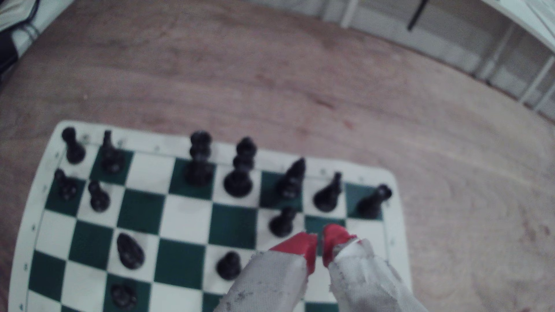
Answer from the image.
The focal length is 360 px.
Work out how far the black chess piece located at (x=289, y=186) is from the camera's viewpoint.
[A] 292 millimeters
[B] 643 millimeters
A
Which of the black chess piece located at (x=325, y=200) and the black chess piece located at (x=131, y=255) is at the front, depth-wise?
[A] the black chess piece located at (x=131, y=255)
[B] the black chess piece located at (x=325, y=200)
A
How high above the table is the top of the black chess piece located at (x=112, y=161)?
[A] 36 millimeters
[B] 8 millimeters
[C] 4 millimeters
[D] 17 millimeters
A
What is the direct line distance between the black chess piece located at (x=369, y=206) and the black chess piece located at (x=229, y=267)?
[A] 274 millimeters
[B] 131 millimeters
B
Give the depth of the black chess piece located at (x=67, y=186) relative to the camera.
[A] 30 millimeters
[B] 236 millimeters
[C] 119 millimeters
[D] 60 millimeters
B
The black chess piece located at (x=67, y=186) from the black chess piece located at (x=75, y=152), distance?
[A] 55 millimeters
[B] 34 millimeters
B
